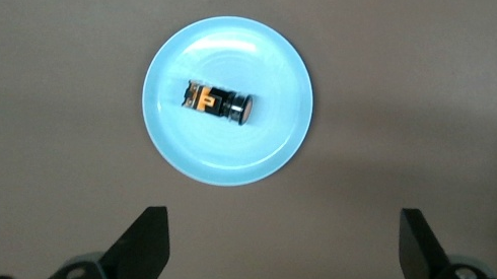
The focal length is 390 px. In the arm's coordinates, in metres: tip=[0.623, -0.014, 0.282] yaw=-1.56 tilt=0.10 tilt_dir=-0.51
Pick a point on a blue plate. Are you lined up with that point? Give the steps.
Blue plate: at (275, 138)
Where the gripper would land: (288, 136)
Gap right in the image ~ -0.014 m
Gap up in the image ~ -0.003 m
Image right, in the arm's axes = (cos(yaw), sin(yaw)) = (cos(-1.56), sin(-1.56)) = (0.011, -1.000)
Image up, in the arm's axes = (-sin(yaw), cos(yaw)) = (1.000, 0.011)
Move = gap right * image right + gap up * image up = -0.014 * (0.011, -1.000) + (-0.003) * (1.000, 0.011) = (-0.003, 0.014) m
Goal = tip + move = (0.623, -0.014) + (-0.003, 0.014) = (0.620, 0.000) m
Length of the move = sqrt((-0.003)**2 + 0.014**2) = 0.014 m
Lined up (within 0.02 m)? 0.014 < 0.02, so yes
